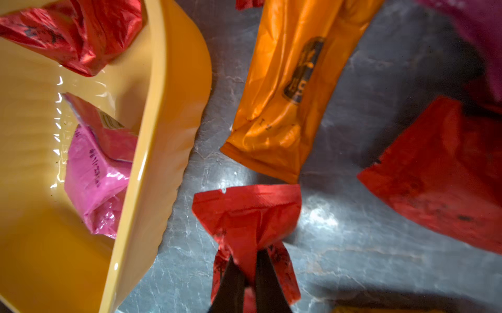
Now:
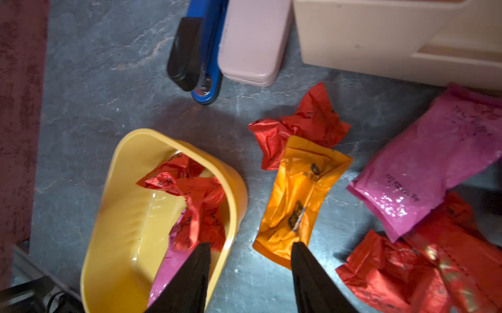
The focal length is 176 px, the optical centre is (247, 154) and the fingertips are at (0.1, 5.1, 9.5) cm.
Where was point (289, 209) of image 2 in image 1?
[287, 71]
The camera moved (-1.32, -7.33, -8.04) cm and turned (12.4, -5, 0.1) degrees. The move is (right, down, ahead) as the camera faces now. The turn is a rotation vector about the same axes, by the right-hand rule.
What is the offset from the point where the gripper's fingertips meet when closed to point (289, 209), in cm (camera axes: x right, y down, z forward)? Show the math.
Match in image 1: (287, 71)
Lens distortion: small
Corrected for the turn = (287, 71) rotated by (-12.4, 5, -0.1) degrees = (300, 112)
Parallax in y = 112 - 209 = -97 px
Pixels from centre = 112 - 154 = -42 px
Depth = (focal length * move down - pixels from centre * move ahead) / parallax = (176 * (-7.33) - (-42) * (-8.04)) / (-97) = (-1290.08 - 337.68) / (-97) = -1627.76 / (-97) = 16.8 cm
Right of the camera: about 4.0 cm
Down from the camera: about 4.9 cm
Offset = (right, down, depth) - fingertips = (4.0, 4.9, 16.8) - (0.1, 5.1, 9.5) = (3.9, -0.2, 7.3) cm
Is that point where the fingertips would close? no
